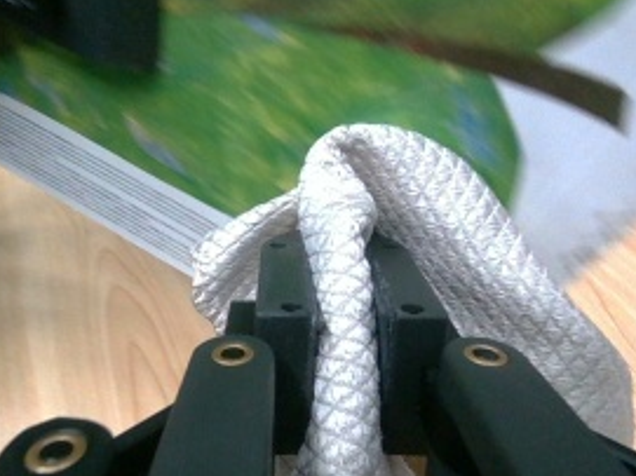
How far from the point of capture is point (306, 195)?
9.9 centimetres

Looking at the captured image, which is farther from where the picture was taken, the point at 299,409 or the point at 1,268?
the point at 1,268

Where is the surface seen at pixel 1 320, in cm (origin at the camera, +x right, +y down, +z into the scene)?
(-16.0, 4.1, 24.3)

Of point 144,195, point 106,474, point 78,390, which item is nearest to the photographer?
point 106,474

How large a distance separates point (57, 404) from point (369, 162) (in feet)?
0.633

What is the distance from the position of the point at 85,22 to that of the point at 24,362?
0.618 ft

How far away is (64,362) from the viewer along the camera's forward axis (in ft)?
0.753

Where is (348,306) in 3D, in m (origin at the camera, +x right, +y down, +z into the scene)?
(0.005, 0.011, 0.086)

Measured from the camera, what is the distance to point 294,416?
0.078 m

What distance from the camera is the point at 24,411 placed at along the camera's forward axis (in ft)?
0.696

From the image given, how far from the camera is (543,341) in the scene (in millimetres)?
95

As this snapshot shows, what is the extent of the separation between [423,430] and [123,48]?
0.306 ft

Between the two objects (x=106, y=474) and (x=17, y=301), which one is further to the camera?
(x=17, y=301)

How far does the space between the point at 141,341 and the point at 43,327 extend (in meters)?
0.051

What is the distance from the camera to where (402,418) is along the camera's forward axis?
0.079m

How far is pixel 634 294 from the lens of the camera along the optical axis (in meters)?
0.270

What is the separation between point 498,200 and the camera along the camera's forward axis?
0.101m

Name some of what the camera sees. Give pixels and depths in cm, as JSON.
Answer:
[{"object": "cloth", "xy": [440, 233], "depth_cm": 9.8}]
